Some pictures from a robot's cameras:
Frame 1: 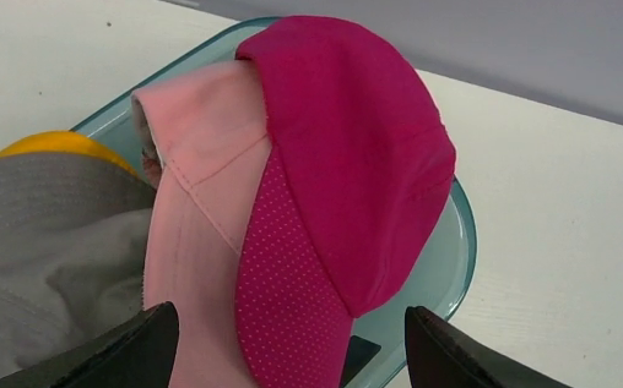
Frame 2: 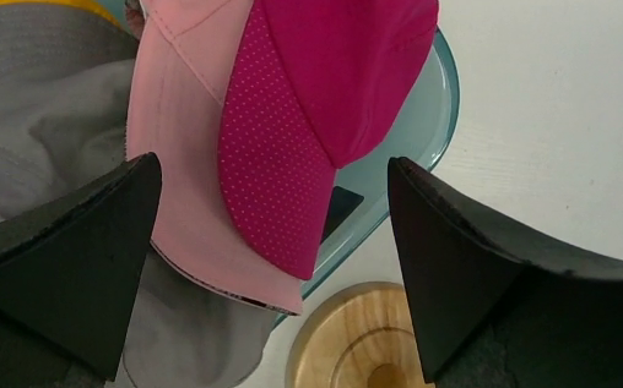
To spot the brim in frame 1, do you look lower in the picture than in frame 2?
yes
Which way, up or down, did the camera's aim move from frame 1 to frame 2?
down
